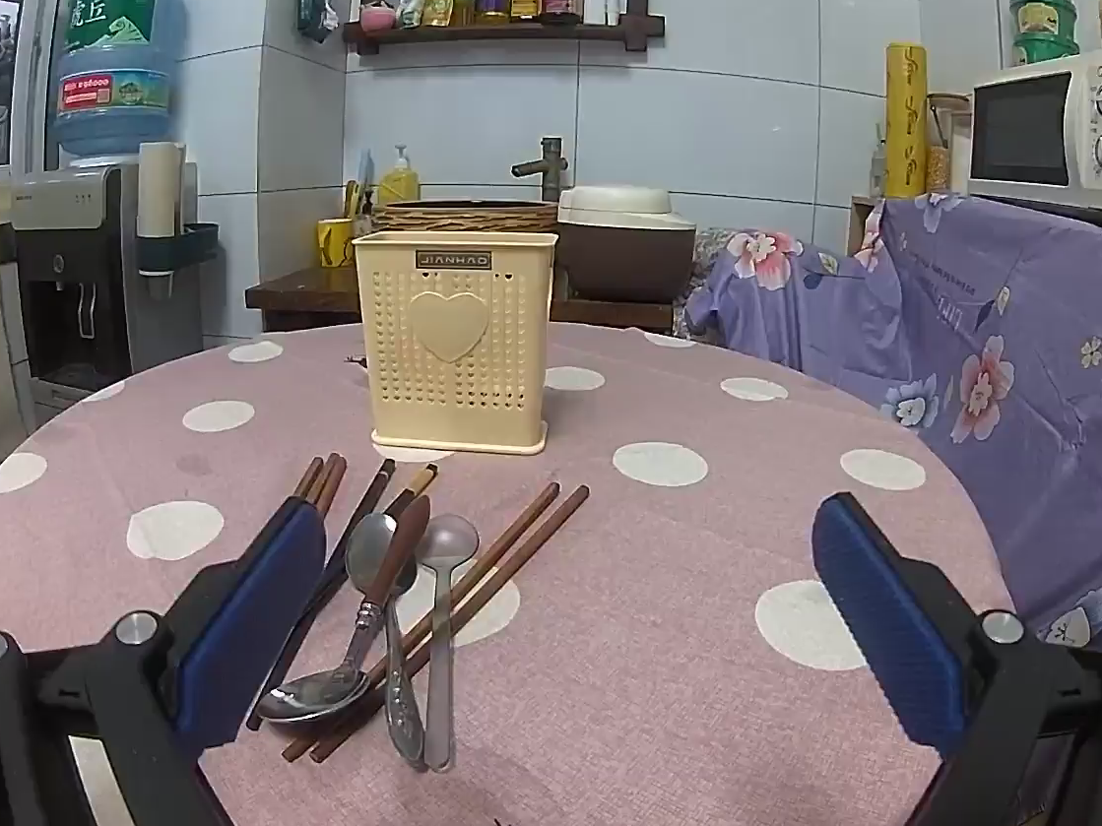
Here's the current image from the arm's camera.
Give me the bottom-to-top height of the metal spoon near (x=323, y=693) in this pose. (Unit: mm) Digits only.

21

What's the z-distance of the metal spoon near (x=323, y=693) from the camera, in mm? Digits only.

184

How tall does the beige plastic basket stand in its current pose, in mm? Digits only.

150

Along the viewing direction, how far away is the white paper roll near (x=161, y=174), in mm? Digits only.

845

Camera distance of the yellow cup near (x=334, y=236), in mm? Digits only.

1292

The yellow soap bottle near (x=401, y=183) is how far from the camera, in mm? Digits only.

1370

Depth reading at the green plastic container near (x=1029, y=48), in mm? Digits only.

779

